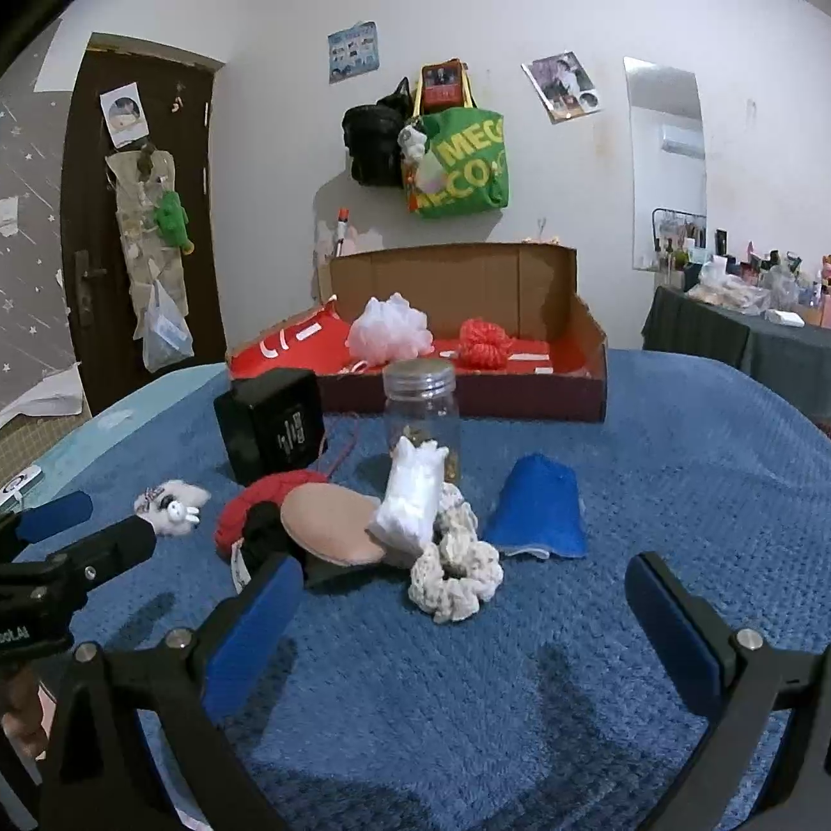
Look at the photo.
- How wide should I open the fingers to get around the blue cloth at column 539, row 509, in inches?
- 1.9in wide.
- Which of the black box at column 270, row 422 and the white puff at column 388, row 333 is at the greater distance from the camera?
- Probably the white puff.
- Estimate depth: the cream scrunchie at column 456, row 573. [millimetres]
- That's 164mm.
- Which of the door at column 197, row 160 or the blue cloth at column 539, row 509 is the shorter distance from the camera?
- It looks like the blue cloth is nearer.
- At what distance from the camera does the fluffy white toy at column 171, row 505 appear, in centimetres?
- Maybe 20.3cm.
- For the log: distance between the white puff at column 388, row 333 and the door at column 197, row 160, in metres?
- Somewhere around 1.687m.
